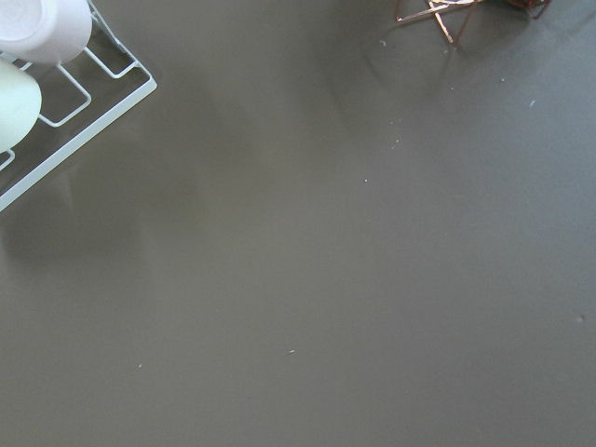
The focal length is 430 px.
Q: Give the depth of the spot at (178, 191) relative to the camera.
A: 39.5 centimeters, roughly.
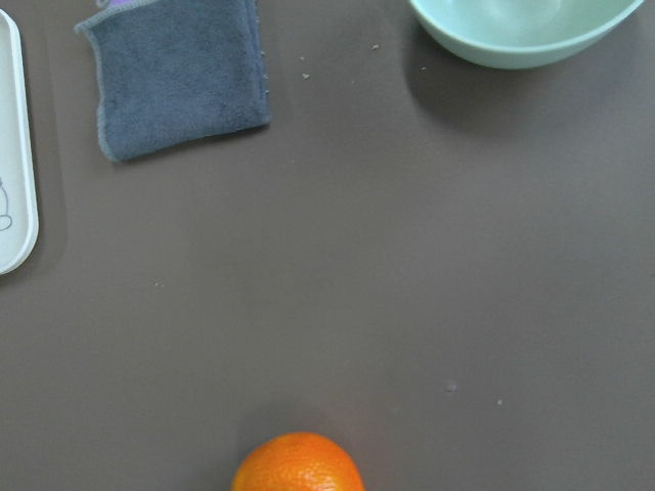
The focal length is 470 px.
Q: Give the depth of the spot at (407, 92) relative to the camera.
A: 30.2 centimeters, roughly.
